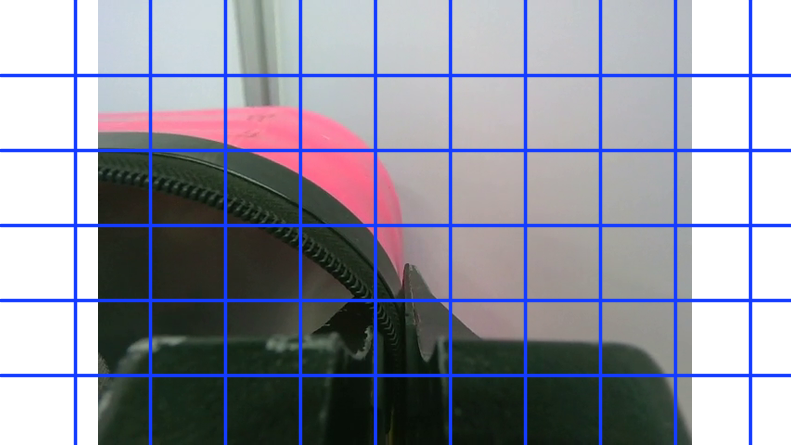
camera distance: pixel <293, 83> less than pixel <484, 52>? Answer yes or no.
no
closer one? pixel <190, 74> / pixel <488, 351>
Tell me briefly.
Of pixel <190, 74> and pixel <488, 351>, nearest the camera position is pixel <488, 351>.
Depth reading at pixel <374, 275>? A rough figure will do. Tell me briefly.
From the lens, pixel <374, 275> is about 0.09m away.
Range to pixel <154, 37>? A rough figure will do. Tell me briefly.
From where the picture was taken, pixel <154, 37> is about 0.33m away.
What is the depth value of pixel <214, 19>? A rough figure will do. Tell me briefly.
Seen from the camera, pixel <214, 19> lies at a depth of 0.33m.
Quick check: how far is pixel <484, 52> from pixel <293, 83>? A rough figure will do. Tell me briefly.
The actual distance between pixel <484, 52> and pixel <293, 83> is close to 0.18m.
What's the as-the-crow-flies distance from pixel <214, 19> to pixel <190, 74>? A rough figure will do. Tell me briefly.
Measured in 3D, the distance from pixel <214, 19> to pixel <190, 74> is 0.06m.
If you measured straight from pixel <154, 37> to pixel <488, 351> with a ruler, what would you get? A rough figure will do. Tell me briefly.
The actual distance between pixel <154, 37> and pixel <488, 351> is close to 0.41m.
